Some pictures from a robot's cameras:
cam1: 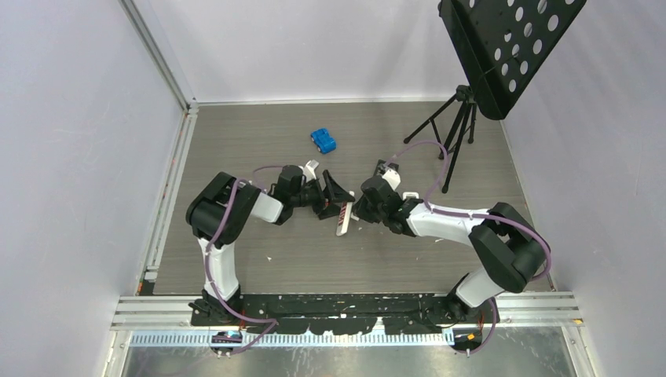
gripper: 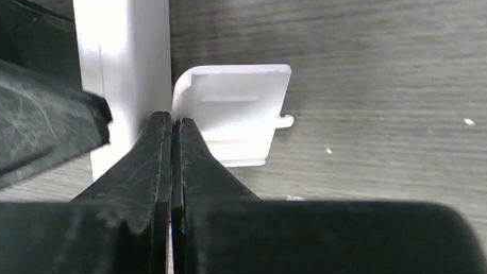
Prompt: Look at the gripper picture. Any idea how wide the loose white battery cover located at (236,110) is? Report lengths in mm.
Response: It measures about 35 millimetres.

